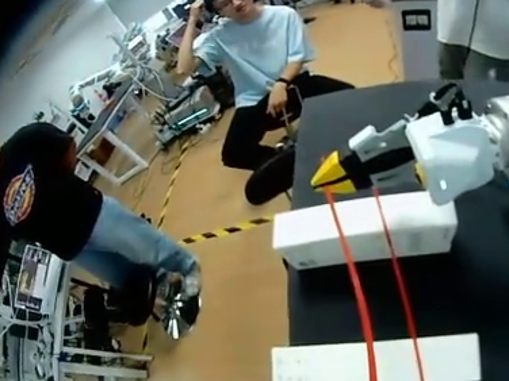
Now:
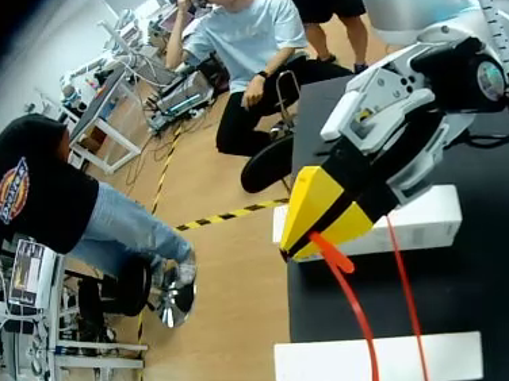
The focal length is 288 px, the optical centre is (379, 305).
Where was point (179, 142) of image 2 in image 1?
[186, 156]
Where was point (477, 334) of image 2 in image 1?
[474, 336]
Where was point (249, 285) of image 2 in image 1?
[254, 298]
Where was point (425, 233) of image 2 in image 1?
[422, 237]
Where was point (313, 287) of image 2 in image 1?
[312, 292]
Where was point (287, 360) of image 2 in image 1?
[285, 363]
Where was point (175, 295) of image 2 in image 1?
[180, 306]
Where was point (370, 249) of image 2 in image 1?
[368, 255]
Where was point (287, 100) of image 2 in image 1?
[292, 115]
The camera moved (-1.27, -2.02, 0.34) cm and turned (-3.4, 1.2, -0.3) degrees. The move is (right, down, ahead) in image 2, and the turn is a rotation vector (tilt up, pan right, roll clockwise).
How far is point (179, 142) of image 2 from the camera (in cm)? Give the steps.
Same point in image 1: (186, 156)
Lens distortion: too large to triangulate
Depth by eye ~ 162.4 cm
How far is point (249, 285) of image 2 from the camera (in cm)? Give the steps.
Same point in image 1: (254, 298)
Lens distortion: too large to triangulate
Depth by eye ~ 134.8 cm
